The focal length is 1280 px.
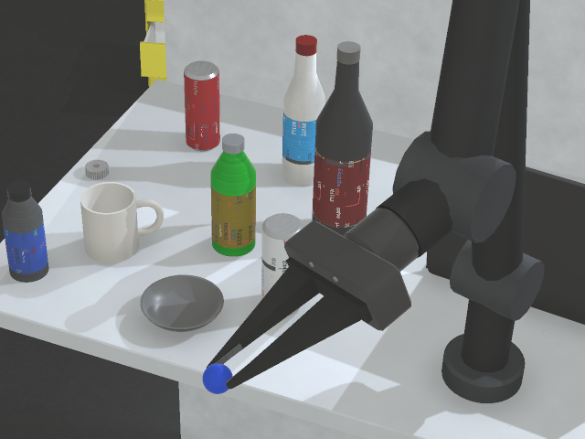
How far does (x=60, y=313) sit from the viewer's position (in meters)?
1.668

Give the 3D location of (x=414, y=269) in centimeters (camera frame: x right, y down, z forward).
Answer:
(16.8, 6.8, 175.9)

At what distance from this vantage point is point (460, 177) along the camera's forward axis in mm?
1107

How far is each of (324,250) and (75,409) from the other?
1827 millimetres

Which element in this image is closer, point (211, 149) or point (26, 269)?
point (26, 269)

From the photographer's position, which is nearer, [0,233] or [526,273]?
[526,273]

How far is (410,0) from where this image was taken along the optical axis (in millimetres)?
1951

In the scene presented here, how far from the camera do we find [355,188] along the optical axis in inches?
68.11

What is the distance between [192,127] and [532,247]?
58.7cm

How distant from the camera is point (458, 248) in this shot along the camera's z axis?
1694 millimetres

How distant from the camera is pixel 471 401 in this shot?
1.552 metres

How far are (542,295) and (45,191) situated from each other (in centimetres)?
205.0

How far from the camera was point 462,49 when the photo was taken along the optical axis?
3.674ft

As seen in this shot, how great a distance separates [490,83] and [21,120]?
2.799 metres

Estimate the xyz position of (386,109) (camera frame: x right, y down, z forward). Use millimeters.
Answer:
(152, -179, 2079)

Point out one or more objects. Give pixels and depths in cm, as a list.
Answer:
- can (202, 105): 192.3 cm

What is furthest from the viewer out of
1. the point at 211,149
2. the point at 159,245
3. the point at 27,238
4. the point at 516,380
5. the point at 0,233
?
the point at 0,233

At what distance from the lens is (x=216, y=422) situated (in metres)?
2.675
